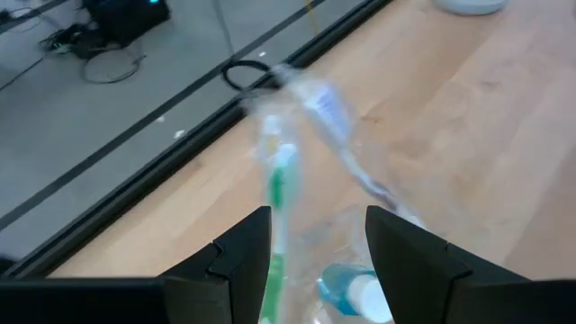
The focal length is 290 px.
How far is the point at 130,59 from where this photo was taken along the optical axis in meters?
1.899

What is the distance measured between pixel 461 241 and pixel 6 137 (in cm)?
224.2

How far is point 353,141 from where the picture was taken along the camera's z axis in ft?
1.058

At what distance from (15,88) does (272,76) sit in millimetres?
2340

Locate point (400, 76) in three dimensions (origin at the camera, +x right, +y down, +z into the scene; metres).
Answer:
(0.141, -0.112, 0.370)

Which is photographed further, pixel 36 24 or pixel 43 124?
pixel 36 24

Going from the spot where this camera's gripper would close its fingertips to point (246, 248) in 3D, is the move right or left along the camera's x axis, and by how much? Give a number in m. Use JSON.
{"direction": "left", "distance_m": 0.021}

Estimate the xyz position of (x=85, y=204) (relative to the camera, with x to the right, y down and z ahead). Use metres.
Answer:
(-0.941, 0.184, 1.329)

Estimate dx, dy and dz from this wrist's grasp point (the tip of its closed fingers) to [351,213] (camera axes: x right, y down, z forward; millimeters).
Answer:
(49, 28, 172)

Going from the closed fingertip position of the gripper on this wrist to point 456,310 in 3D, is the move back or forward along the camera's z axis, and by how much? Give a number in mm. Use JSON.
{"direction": "back", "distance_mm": 53}

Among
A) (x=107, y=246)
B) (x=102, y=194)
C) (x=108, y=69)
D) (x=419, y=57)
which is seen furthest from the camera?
(x=108, y=69)

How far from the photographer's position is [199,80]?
67.26 inches

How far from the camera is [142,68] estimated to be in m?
1.831

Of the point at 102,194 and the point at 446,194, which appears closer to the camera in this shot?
the point at 446,194

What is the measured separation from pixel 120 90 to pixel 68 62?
58.4 cm

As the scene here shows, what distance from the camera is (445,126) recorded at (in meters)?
0.320

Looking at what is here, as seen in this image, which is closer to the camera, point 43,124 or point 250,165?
point 250,165

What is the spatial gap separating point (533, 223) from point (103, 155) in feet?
5.560

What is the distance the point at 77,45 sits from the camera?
1.992 metres

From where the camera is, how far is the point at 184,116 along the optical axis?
156.5cm

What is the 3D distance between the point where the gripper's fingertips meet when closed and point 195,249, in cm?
20.0

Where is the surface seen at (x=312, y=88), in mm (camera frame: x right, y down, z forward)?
(29, -97, 372)

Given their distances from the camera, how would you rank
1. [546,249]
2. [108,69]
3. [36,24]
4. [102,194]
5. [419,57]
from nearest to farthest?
[546,249], [419,57], [102,194], [108,69], [36,24]

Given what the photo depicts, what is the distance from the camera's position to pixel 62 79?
6.126ft

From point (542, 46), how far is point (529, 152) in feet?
0.599

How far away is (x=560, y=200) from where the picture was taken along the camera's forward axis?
0.857 ft

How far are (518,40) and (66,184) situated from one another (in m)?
1.751
